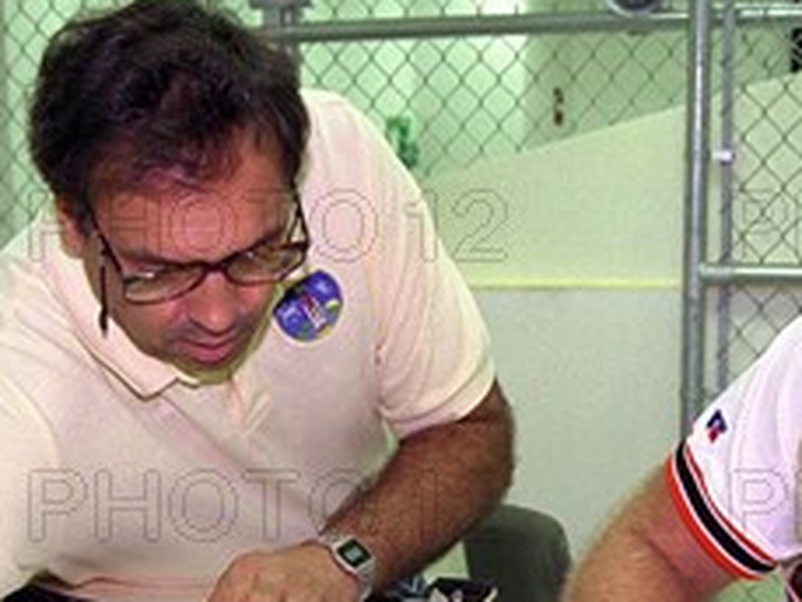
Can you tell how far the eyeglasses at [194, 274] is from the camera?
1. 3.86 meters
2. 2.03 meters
2
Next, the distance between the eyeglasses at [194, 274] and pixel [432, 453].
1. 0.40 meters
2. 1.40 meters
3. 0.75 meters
1
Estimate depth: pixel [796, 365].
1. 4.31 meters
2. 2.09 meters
2
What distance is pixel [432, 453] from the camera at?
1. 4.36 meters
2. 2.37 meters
2
